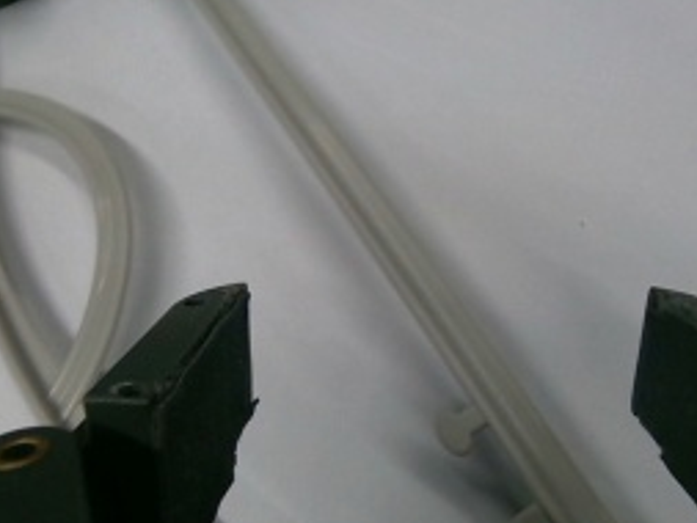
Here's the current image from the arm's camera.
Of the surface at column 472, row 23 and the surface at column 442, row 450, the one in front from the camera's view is the surface at column 442, row 450.
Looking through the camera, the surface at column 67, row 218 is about 186 mm away.
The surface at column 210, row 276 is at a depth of 171 mm.
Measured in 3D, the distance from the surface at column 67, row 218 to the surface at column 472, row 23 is 144 mm.
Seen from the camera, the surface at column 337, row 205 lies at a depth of 176 mm.
